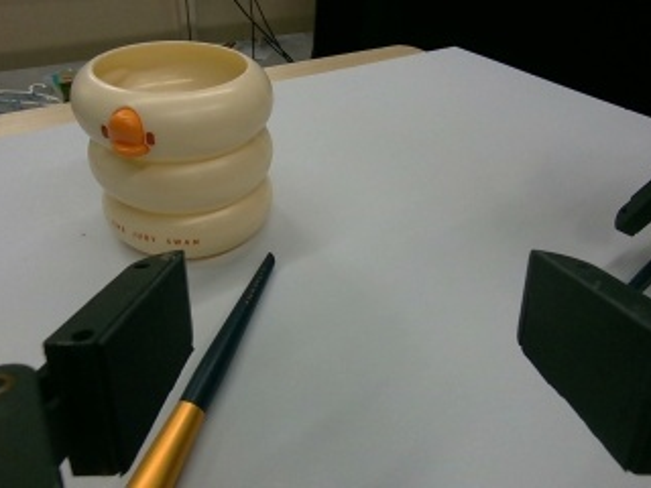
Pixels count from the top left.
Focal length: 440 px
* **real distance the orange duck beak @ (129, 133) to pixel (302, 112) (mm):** 257
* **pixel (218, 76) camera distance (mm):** 258
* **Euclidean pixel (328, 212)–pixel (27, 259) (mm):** 192
